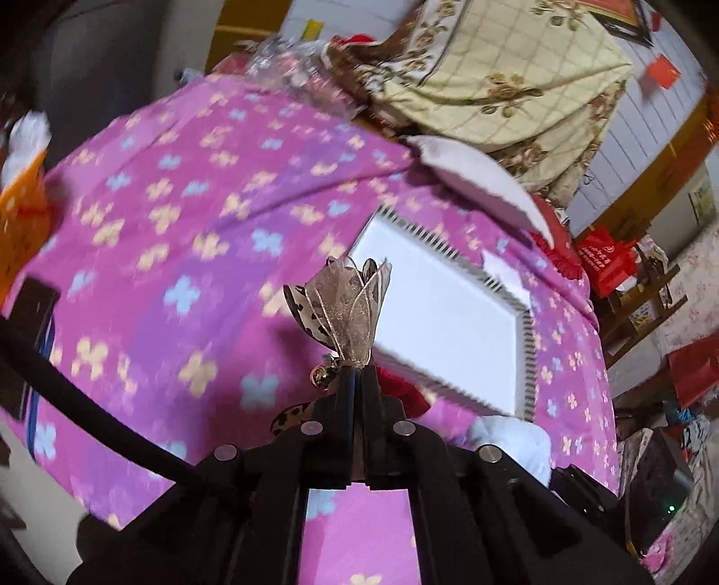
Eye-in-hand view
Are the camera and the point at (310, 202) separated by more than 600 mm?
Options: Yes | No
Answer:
No
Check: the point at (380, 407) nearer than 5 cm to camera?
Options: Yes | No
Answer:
No
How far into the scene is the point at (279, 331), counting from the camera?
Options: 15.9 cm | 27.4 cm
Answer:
27.4 cm
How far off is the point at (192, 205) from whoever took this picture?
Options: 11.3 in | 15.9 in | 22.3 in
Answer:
11.3 in
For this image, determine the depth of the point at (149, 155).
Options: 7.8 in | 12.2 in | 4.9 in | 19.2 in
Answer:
12.2 in
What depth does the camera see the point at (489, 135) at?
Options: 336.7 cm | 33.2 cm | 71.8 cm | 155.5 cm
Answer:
71.8 cm
